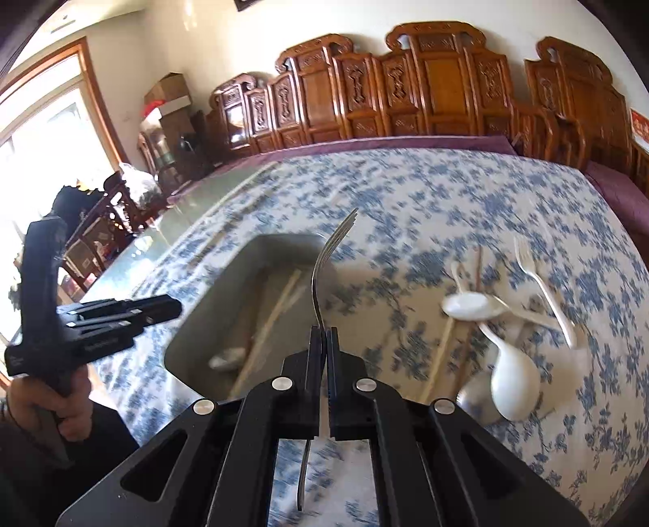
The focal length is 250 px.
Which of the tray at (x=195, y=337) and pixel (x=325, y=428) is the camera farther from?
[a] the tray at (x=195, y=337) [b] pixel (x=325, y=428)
a
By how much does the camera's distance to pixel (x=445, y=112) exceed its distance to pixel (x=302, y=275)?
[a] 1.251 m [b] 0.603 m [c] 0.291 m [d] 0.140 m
b
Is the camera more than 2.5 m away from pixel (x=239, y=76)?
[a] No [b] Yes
a
